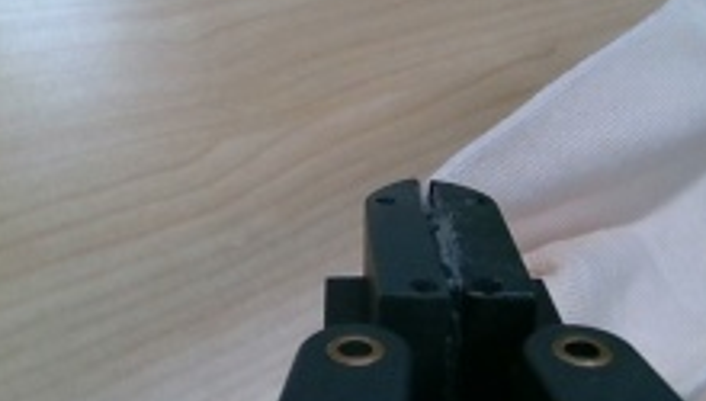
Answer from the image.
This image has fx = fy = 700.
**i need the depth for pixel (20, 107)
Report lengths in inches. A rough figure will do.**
8 in.

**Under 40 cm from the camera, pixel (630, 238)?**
Yep.

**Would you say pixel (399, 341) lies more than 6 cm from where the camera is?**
Yep.

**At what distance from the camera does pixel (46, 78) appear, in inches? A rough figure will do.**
8 in.

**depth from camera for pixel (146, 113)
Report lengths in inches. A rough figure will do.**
8 in.

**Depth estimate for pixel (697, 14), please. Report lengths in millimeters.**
181 mm.

